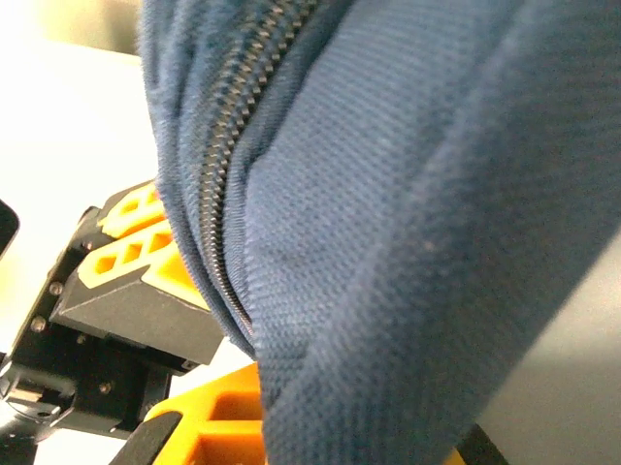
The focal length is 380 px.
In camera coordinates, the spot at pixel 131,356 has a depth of 154 millimetres.
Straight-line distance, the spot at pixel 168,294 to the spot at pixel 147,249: 17 millimetres.
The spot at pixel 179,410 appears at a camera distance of 63 millimetres.
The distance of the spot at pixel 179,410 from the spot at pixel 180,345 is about 87 millimetres.
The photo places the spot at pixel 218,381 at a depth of 74 millimetres.
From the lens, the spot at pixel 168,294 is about 123 millimetres away.
